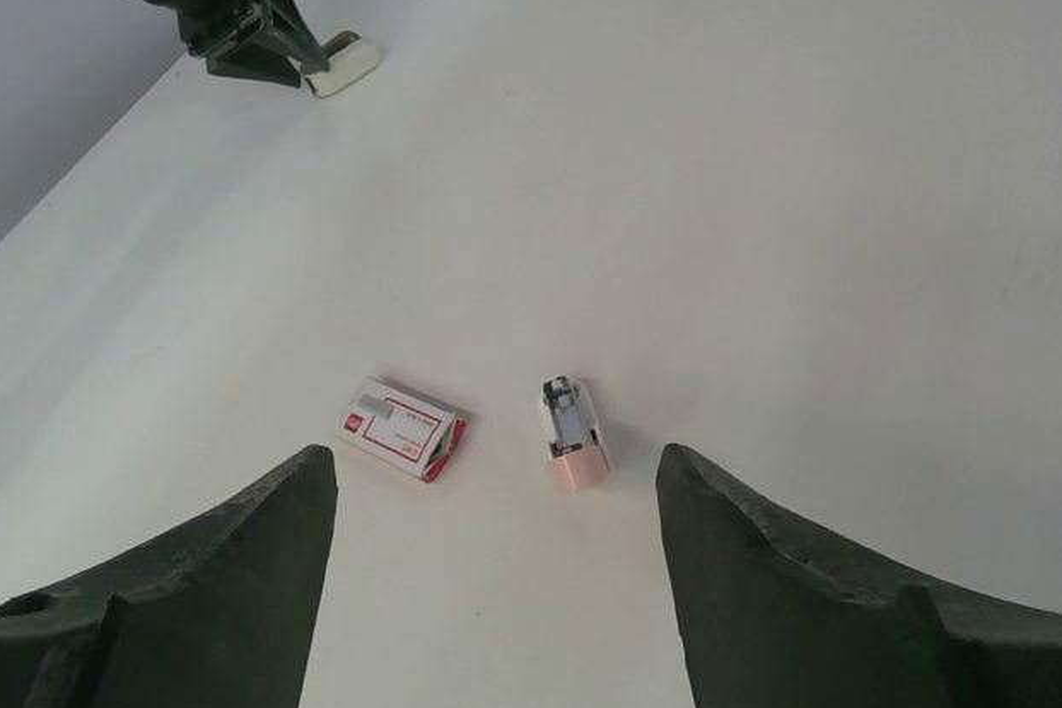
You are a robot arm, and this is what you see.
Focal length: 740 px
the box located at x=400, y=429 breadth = 4 centimeters
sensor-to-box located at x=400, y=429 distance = 40 centimeters
